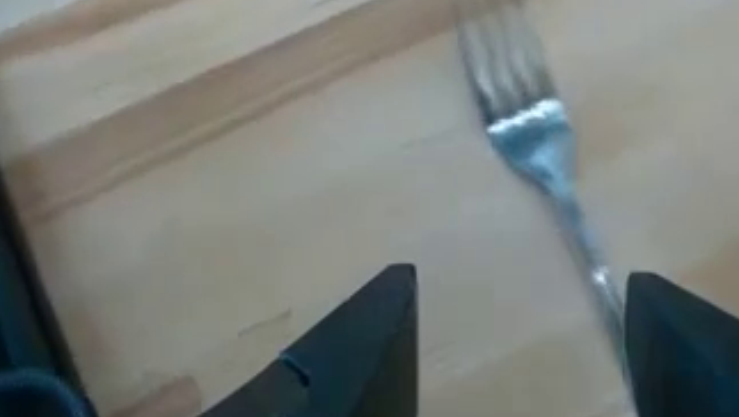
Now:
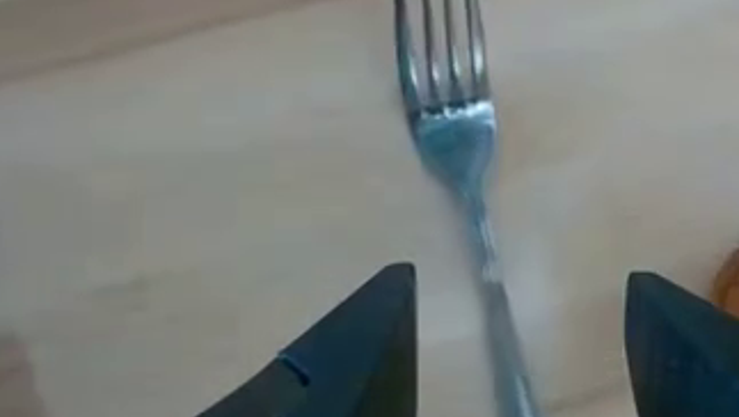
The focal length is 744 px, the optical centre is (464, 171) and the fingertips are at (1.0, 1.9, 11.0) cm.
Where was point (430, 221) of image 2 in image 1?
[529, 222]
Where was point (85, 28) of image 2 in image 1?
[216, 110]
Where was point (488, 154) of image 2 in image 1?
[568, 155]
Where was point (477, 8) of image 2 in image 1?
[532, 31]
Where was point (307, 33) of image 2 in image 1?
[390, 80]
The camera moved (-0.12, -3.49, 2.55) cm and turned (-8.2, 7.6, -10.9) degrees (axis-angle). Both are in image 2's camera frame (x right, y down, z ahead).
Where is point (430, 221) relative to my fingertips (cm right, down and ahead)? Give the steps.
In image 1: (529, 222)
Lens distortion: small
Corrected for the turn = (529, 222) rotated by (8.2, -7.6, 10.9) degrees = (430, 118)
Shift in y = 118 - 221 = -103 px
Pixels from centre = 118 - 171 = -53 px
Depth = (focal length * move down - pixels from centre * move ahead) / shift = (744 * (-3.49) - (-53) * 2.55) / (-103) = (-2596.56 - (-135.15)) / (-103) = -2461.41 / (-103) = 23.9 cm
Right of the camera = (x - centre x) * depth / focal length = (430 - 464) * 23.9 / 744 = -1.1 cm
Down from the camera = (y - centre y) * depth / focal length = (221 - 171) * 23.9 / 744 = 1.6 cm
Offset = (right, down, depth) - fingertips = (-1.1, 1.6, 23.9) - (1.0, 1.9, 11.0) = (-2.1, -0.3, 12.9) cm
Between the fingers? no
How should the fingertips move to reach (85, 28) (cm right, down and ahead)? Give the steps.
In image 1: (216, 110)
Lens distortion: small
Corrected for the turn = (216, 110) rotated by (8.2, -7.6, 10.9) degrees = (121, -65)
Shift in y = -65 - 28 = -93 px
Pixels from centre = -65 - 171 = -236 px
Depth = (focal length * move down - pixels from centre * move ahead) / shift = (744 * (-3.49) - (-236) * 2.55) / (-93) = (-2596.56 - (-601.8)) / (-93) = -1994.76 / (-93) = 21.4 cm
Right of the camera = (x - centre x) * depth / focal length = (85 - 464) * 21.4 / 744 = -10.9 cm
Down from the camera = (y - centre y) * depth / focal length = (28 - 171) * 21.4 / 744 = -4.1 cm
Offset = (right, down, depth) - fingertips = (-10.9, -4.1, 21.4) - (1.0, 1.9, 11.0) = (-11.9, -6.0, 10.4) cm
Between the fingers? no
